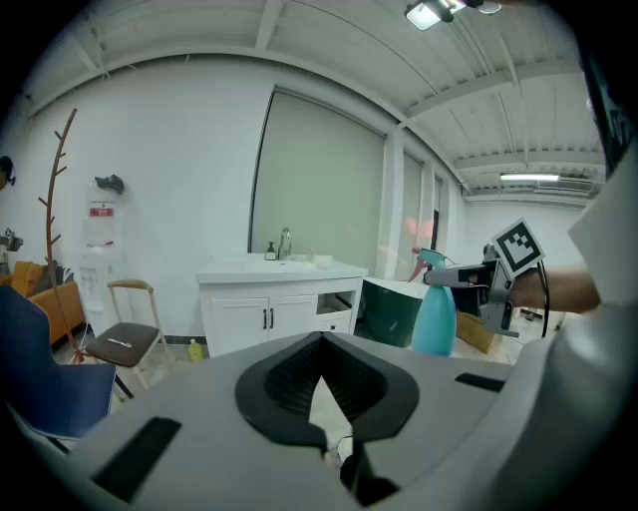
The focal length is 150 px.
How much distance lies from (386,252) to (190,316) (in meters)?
2.16

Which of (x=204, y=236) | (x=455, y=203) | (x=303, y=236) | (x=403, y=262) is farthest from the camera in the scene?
(x=455, y=203)

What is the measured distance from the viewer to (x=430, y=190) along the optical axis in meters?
2.18

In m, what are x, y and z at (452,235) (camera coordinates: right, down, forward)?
(2.901, -0.436, 2.677)

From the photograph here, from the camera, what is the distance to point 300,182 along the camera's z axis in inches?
53.87

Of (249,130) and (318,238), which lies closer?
(249,130)

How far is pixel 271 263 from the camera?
1.05 meters

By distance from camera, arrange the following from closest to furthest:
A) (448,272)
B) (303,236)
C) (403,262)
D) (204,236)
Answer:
(448,272) → (204,236) → (303,236) → (403,262)

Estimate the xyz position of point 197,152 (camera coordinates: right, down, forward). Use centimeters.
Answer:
(-93.1, -78.2, 82.2)

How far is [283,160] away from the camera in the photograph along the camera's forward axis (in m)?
1.26

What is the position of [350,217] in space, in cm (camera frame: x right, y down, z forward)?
(34.5, -43.2, 167.2)

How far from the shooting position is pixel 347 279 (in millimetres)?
969

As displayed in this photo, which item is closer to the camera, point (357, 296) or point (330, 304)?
point (357, 296)

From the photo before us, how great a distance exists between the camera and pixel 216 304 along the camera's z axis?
25.03 inches

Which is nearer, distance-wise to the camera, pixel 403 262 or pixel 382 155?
pixel 382 155

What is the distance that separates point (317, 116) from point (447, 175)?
289.1cm

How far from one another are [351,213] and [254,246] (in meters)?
1.10

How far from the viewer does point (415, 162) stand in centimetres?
213.4

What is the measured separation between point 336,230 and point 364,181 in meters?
0.74

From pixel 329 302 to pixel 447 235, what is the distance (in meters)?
2.97

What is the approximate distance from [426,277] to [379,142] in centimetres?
231.0

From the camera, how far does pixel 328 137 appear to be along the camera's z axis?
1.42 meters

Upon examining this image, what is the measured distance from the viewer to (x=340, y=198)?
1582mm
